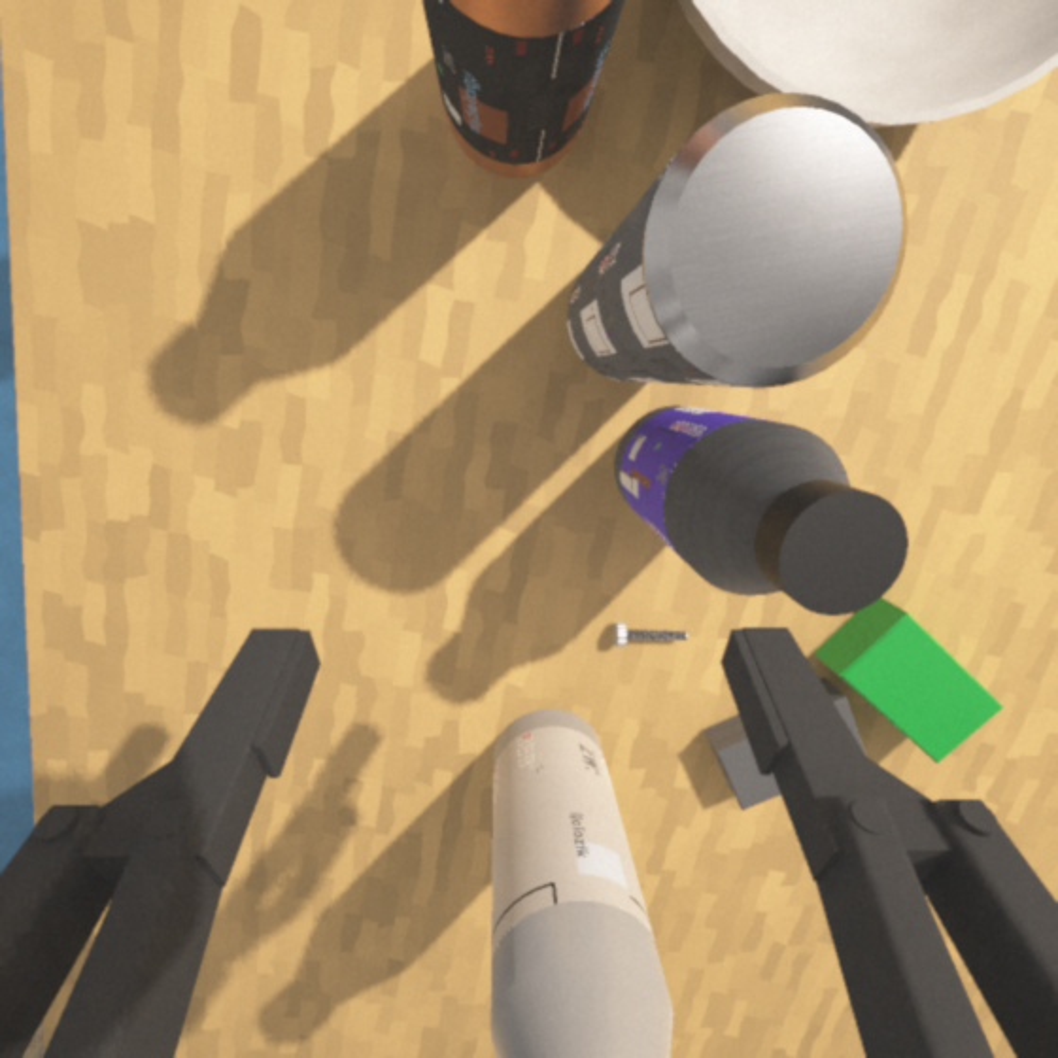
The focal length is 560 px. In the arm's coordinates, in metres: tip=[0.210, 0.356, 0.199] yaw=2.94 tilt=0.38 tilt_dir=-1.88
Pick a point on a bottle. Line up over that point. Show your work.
Bottle: pixel (760, 509)
Where the gripper would land: (508, 493)
Offset right in the picture ≈ 0.062 m
Offset up in the picture ≈ 0.019 m (measured in the arm's xy plane; from this camera angle, the point appears below the landing spot)
Picture right, in the arm's axes = (cos(yaw), sin(yaw)) = (cos(2.94), sin(2.94)) = (-0.980, 0.200)
Picture up, in the arm's axes = (-sin(yaw), cos(yaw)) = (-0.200, -0.980)
Move = offset right × picture right + offset up × picture up = 0.062 × (-0.980, 0.200) + 0.019 × (-0.200, -0.980) = (-0.065, -0.006) m
Target = tip + move = (0.210, 0.356) + (-0.065, -0.006) = (0.145, 0.350) m
Length of the move = √((-0.065)² + (-0.006)²) = 0.065 m
Lined up before the move (within 0.02 m)? 0.065 ≥ 0.02, so no
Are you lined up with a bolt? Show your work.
Bolt: pixel (645, 635)
Where the gripper would land: (508, 493)
Offset right in the picture ≈ 0.065 m
Offset up in the picture ≈ -0.068 m
Picture right, in the arm's axes = (cos(yaw), sin(yaw)) = (cos(2.94), sin(2.94)) = (-0.980, 0.200)
Picture up, in the arm's axes = (-sin(yaw), cos(yaw)) = (-0.200, -0.980)
Move = offset right × picture right + offset up × picture up = 0.065 × (-0.980, 0.200) + (-0.068) × (-0.200, -0.980) = (-0.050, 0.080) m
Target = tip + move = (0.210, 0.356) + (-0.050, 0.080) = (0.160, 0.436) m
Length of the move = √((-0.050)² + 0.080²) = 0.094 m
Lined up (within 0.02 m)? 0.094 ≥ 0.02, so no
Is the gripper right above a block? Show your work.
Block: pixel (909, 679)
Where the gripper would land: (508, 493)
Offset right in the picture ≈ 0.187 m
Offset up in the picture ≈ -0.086 m
Picture right, in the arm's axes = (cos(yaw), sin(yaw)) = (cos(2.94), sin(2.94)) = (-0.980, 0.200)
Picture up, in the arm's axes = (-sin(yaw), cos(yaw)) = (-0.200, -0.980)
Move = offset right × picture right + offset up × picture up = 0.187 × (-0.980, 0.200) + (-0.086) × (-0.200, -0.980) = (-0.166, 0.122) m
Target = tip + move = (0.210, 0.356) + (-0.166, 0.122) = (0.044, 0.478) m
Length of the move = √((-0.166)² + 0.122²) = 0.206 m
Lined up (within 0.02 m)? 0.206 ≥ 0.02, so no
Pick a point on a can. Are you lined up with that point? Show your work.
Can: pixel (749, 252)
Where the gripper would land: (508, 493)
Offset right in the picture ≈ 0.044 m
Offset up in the picture ≈ 0.074 m
Picture right, in the arm's axes = (cos(yaw), sin(yaw)) = (cos(2.94), sin(2.94)) = (-0.980, 0.200)
Picture up, in the arm's axes = (-sin(yaw), cos(yaw)) = (-0.200, -0.980)
Move = offset right × picture right + offset up × picture up = 0.044 × (-0.980, 0.200) + 0.074 × (-0.200, -0.980) = (-0.058, -0.064) m
Target = tip + move = (0.210, 0.356) + (-0.058, -0.064) = (0.152, 0.292) m
Length of the move = √((-0.058)² + (-0.064)²) = 0.086 m
Lined up (within 0.02 m)? 0.086 ≥ 0.02, so no
